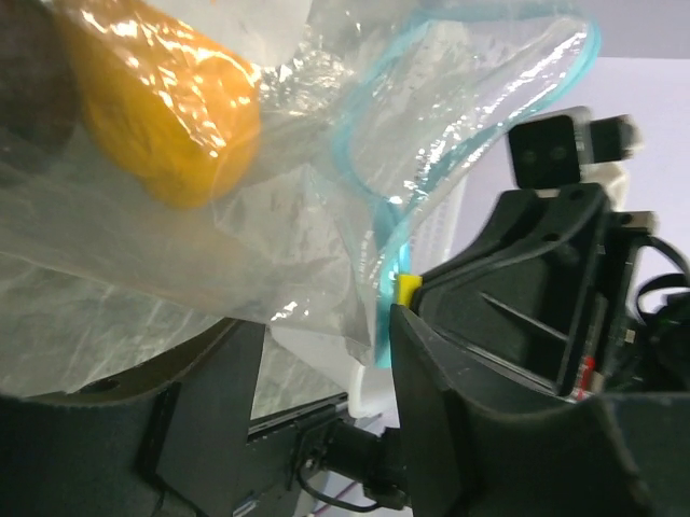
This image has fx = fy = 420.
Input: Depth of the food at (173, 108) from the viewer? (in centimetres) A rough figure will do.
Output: Roughly 13 cm
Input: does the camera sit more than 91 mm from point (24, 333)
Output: Yes
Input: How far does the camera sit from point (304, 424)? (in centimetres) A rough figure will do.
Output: Roughly 47 cm
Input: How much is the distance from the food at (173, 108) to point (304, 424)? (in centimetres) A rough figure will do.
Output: Roughly 42 cm
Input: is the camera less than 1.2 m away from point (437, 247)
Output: Yes
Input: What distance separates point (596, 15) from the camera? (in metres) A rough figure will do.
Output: Roughly 0.71 m
